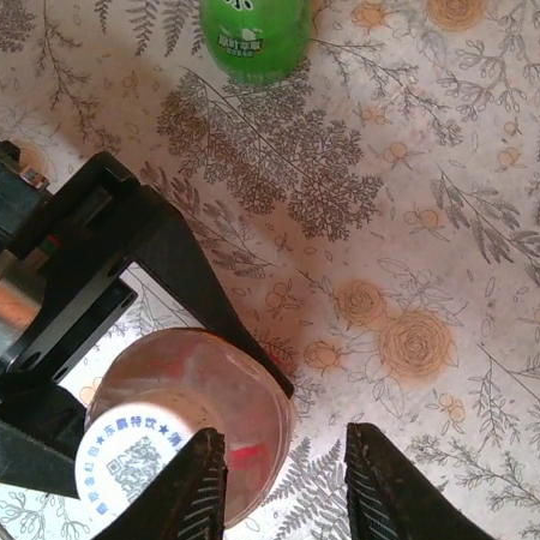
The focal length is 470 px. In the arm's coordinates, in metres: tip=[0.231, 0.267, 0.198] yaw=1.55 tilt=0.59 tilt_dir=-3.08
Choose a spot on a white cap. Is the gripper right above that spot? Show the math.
White cap: pixel (135, 438)
Spot straight below the gripper: (294, 414)
Gap right in the image ≈ -0.031 m
Gap up in the image ≈ 0.002 m
Image right, in the arm's axes = (cos(yaw), sin(yaw)) = (cos(1.55), sin(1.55)) = (0.021, 1.000)
Image up, in the arm's axes = (-sin(yaw), cos(yaw)) = (-1.000, 0.021)
Move = gap right × image right + gap up × image up = -0.031 × (0.021, 1.000) + 0.002 × (-1.000, 0.021) = (-0.003, -0.031) m
New position = tip + move = (0.231, 0.267) + (-0.003, -0.031) = (0.228, 0.236) m
Length of the move = √((-0.003)² + (-0.031)²) = 0.031 m
Lined up (within 0.02 m)? 0.031 ≥ 0.02, so no
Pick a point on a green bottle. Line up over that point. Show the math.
Green bottle: pixel (257, 39)
Spot straight below the gripper: (294, 414)
Gap right in the image ≈ -0.020 m
Gap up in the image ≈ 0.187 m
Image right, in the arm's axes = (cos(yaw), sin(yaw)) = (cos(1.55), sin(1.55)) = (0.021, 1.000)
Image up, in the arm's axes = (-sin(yaw), cos(yaw)) = (-1.000, 0.021)
Move = gap right × image right + gap up × image up = -0.020 × (0.021, 1.000) + 0.187 × (-1.000, 0.021) = (-0.187, -0.016) m
New position = tip + move = (0.231, 0.267) + (-0.187, -0.016) = (0.044, 0.251) m
Length of the move = √((-0.187)² + (-0.016)²) = 0.188 m
Already lined up (within 0.02 m)? 0.188 ≥ 0.02, so no
